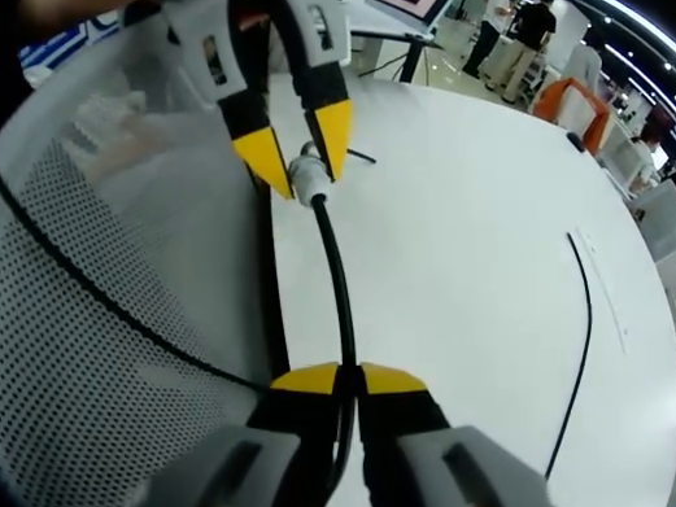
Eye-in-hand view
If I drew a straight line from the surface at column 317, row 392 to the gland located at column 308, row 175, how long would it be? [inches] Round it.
Looks like 4 in.
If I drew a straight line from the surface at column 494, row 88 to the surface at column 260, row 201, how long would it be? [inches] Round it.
Looks like 151 in.
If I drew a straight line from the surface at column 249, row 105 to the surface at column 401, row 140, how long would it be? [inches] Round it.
Looks like 14 in.
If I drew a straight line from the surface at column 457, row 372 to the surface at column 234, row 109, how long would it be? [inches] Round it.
Looks like 11 in.
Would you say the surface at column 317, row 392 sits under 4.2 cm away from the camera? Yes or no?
No
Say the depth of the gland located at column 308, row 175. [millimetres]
Close to 139 mm.
